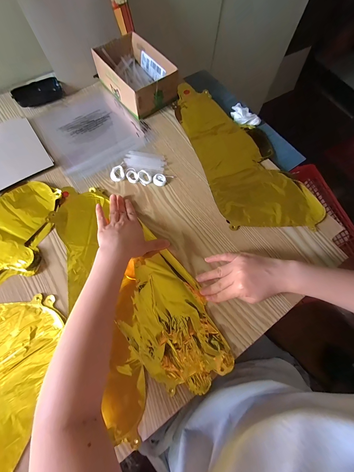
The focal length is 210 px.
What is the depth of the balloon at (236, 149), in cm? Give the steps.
Edge pixels: (177, 87), (319, 223)
Physical size ≈ 44.6 cm
Apparent size = √((319 − 177)² + (223 − 87)²) = 197 px
Distance from the camera = focal length × physical size ÷ apparent size = 210 × 44.6 ÷ 197 = 47.5 cm
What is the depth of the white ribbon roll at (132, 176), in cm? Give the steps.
Edge pixels: (132, 168), (132, 183)
Physical size ≈ 3.2 cm
Apparent size = 183 − 168 = 15 px
Distance from the camera = focal length × physical size ÷ apparent size = 210 × 3.2 ÷ 15 = 44.8 cm
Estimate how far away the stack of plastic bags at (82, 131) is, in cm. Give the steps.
Edge pixels: (51, 155), (129, 111)
Physical size ≈ 21.4 cm
Apparent size = √((129 − 51)² + (155 − 111)²) = 90 px
Distance from the camera = focal length × physical size ÷ apparent size = 210 × 21.4 ÷ 90 = 49.9 cm
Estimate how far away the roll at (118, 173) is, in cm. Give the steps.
Edge pixels: (118, 165), (118, 182)
Physical size ≈ 3.5 cm
Apparent size = 182 − 165 = 17 px
Distance from the camera = focal length × physical size ÷ apparent size = 210 × 3.5 ÷ 17 = 43.2 cm
